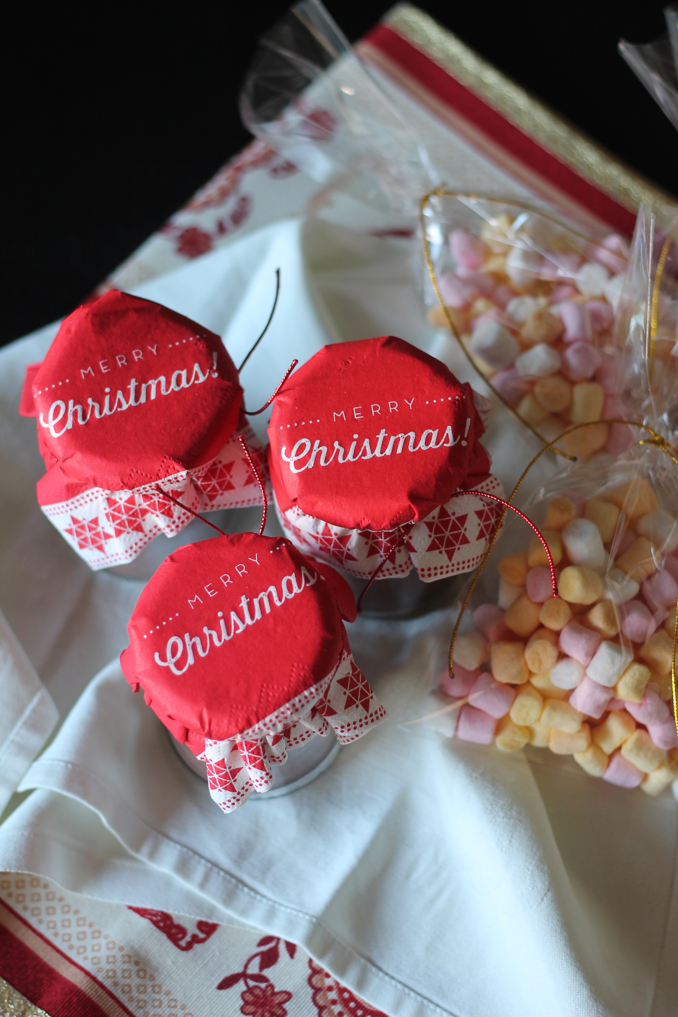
The depth of the red paper jar cover at x=374, y=435 is 13 in.
The camera depth at the cellophane bag at x=531, y=311 is 17 in.
Of the surface at x=451, y=810 and the surface at x=263, y=602, the one with the larger depth is the surface at x=451, y=810.
Comparing the surface at x=509, y=168 with the surface at x=549, y=641, the nearer to the camera is the surface at x=549, y=641.
In the real scene, the cellophane bag at x=531, y=311 and the red paper jar cover at x=374, y=435 are separated by 5 in, point to point.
